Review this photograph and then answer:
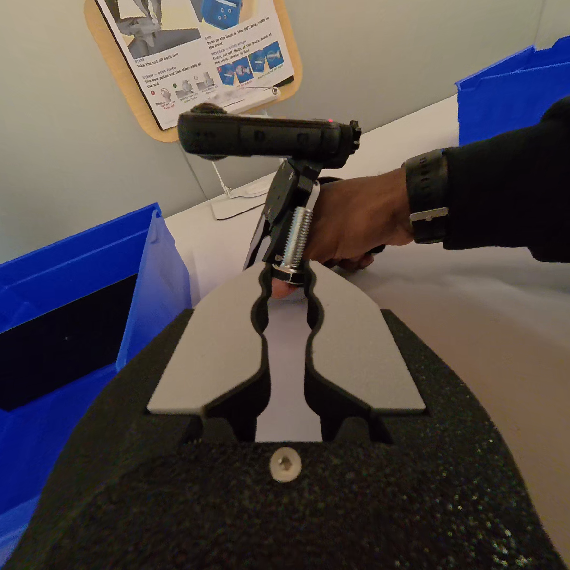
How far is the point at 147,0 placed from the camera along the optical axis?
1.436ft

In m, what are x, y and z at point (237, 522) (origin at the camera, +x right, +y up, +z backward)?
(-0.008, -0.039, -0.042)

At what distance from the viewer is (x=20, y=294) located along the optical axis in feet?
1.046

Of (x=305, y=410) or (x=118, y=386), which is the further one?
(x=305, y=410)

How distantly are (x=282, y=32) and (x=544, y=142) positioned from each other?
1.727 feet

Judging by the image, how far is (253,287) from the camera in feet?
0.353

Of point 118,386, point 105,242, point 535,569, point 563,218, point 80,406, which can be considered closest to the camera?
point 535,569

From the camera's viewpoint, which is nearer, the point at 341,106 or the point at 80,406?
the point at 80,406

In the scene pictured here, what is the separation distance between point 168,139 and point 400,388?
0.595m

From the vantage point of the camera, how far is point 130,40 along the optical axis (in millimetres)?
448

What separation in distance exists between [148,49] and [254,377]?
0.619 meters

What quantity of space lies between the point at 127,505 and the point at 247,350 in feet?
0.138

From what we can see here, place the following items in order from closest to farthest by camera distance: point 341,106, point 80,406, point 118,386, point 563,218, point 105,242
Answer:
point 118,386, point 563,218, point 80,406, point 105,242, point 341,106

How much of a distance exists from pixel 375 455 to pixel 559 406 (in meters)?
0.159

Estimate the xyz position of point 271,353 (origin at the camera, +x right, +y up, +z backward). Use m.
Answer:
(-0.011, -0.059, -0.222)

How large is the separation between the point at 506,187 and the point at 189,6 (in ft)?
1.924

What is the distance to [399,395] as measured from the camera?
2.62 inches

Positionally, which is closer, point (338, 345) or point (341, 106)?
point (338, 345)

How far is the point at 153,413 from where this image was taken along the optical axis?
2.45 inches

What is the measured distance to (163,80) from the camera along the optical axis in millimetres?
478

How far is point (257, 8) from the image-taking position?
0.472 metres

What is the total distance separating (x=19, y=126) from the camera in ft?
1.614

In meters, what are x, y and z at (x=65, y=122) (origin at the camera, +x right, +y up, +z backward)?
(-0.418, 0.309, -0.510)
